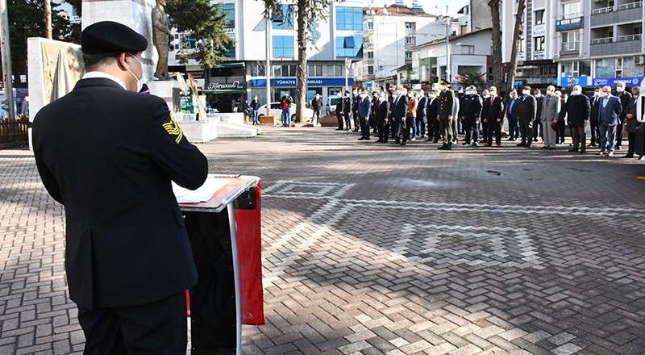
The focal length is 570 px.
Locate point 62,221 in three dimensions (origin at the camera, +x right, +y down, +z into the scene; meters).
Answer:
(-3.59, 0.61, 7.83)

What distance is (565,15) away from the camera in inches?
2210

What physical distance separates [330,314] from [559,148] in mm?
15959

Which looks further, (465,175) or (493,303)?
(465,175)

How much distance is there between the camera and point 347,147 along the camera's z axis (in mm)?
19281

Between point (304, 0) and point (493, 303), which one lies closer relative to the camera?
point (493, 303)

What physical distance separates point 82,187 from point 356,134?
81.2 ft

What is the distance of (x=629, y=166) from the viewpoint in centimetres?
1363

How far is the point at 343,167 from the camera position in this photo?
13.6 meters

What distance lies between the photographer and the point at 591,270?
5594 millimetres

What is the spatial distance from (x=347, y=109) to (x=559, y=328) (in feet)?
84.3

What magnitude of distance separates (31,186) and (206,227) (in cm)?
901

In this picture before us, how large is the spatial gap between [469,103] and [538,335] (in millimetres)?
16489

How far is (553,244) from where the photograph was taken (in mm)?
6594

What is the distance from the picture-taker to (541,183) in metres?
11.2

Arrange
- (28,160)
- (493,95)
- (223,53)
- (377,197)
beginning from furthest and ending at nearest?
(223,53) → (493,95) → (28,160) → (377,197)

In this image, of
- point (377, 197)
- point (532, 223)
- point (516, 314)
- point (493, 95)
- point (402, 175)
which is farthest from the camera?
point (493, 95)

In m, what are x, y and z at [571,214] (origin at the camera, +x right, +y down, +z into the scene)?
(3.63, 0.54, 8.30)

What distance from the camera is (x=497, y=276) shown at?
17.8 feet

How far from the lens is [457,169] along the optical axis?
1324 centimetres

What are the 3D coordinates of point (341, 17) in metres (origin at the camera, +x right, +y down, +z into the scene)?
(2.33, -19.68, 69.81)

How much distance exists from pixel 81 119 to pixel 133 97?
0.22 meters

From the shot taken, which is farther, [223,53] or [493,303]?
[223,53]
